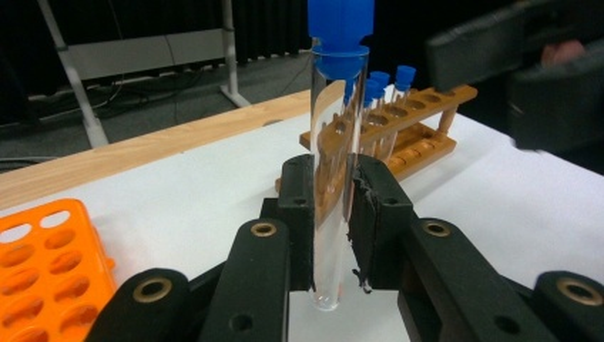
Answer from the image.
Estimate how far the blue cap @ (341, 23) lies from the orange rack @ (49, 262) in the physical scene. Give it in millimeters. Roughly is fine. Digits only.
226
Need depth of the blue cap @ (341, 23) from the camera. Give it in millimeters. Roughly is fine. Digits only.
56
What's the z-distance of the orange rack @ (49, 262) from the camera in millimeters? Roughly is fine. Digits only.
189
which one closer to camera, pixel (214, 275) or pixel (279, 79)?
pixel (214, 275)
What's the camera depth reading for pixel (315, 274) in millimeters? Roughly is fine. Digits only.
96
